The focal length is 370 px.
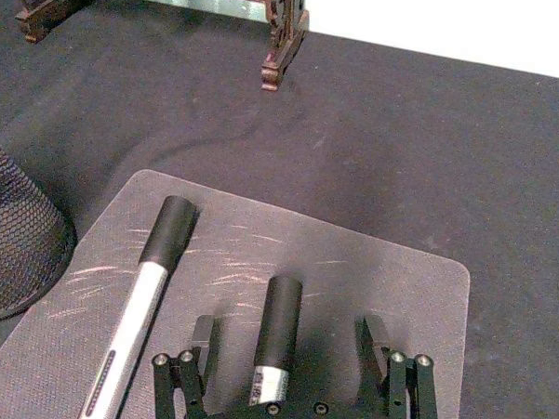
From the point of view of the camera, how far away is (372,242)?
0.227m

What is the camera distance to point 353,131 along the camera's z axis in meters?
0.284

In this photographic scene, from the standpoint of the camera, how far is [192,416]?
11.2 cm

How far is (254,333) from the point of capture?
0.195 meters

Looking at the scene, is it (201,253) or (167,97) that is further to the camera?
(167,97)

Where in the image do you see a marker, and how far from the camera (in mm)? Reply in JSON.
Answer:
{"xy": [276, 337], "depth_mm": 173}

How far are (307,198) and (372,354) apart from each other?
0.402 ft

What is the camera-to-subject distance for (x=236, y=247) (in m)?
0.224

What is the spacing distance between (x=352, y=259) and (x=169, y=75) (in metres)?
0.232

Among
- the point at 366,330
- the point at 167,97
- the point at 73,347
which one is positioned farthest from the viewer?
the point at 167,97

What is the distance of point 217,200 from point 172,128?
82mm

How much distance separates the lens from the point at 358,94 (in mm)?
308

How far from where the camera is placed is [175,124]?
0.289 meters

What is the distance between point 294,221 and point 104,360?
13.0cm

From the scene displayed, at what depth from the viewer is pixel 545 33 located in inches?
11.67

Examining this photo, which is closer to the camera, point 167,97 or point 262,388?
point 262,388

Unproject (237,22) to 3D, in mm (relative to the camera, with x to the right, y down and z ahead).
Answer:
(-43, -191, 373)

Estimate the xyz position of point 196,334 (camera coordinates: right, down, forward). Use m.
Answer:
(-0.034, 0.051, 0.148)
